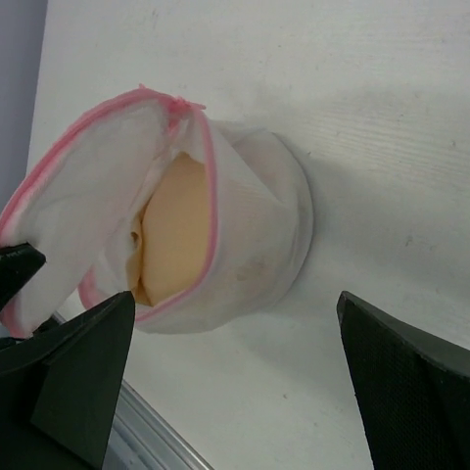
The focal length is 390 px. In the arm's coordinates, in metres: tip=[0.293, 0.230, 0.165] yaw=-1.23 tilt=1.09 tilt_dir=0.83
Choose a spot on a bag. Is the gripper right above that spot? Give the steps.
Bag: pixel (161, 203)
Where the gripper would land: (383, 271)
Error right in the picture ~ -0.089 m
Error up in the picture ~ 0.042 m
Picture right, in the arm's axes = (cos(yaw), sin(yaw)) = (cos(-1.23), sin(-1.23)) = (0.334, -0.942)
Picture up, in the arm's axes = (-sin(yaw), cos(yaw)) = (0.942, 0.334)
Move = error right * picture right + error up * picture up = -0.089 * (0.334, -0.942) + 0.042 * (0.942, 0.334) = (0.010, 0.098) m
Target = tip + move = (0.293, 0.230) + (0.010, 0.098) = (0.303, 0.328) m
Length of the move = sqrt(0.010**2 + 0.098**2) = 0.099 m
Lined up (within 0.02 m)? 0.099 >= 0.02, so no
